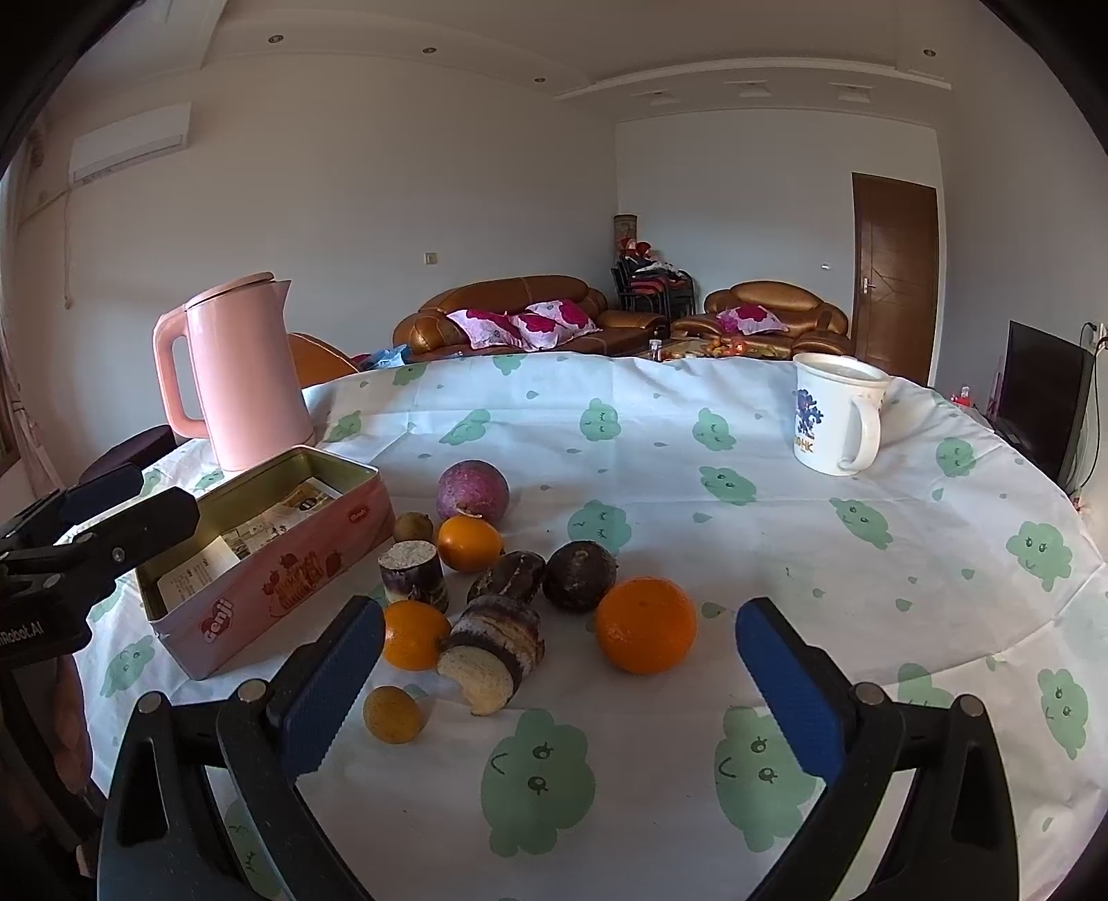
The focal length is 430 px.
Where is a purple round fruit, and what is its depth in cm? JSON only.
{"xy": [471, 489], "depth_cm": 27.6}
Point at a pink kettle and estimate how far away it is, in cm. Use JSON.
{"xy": [248, 386], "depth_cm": 37.7}
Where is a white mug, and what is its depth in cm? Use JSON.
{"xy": [840, 392], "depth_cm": 29.9}
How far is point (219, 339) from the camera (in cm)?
33.8
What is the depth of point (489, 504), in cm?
27.9
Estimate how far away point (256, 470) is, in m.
0.319
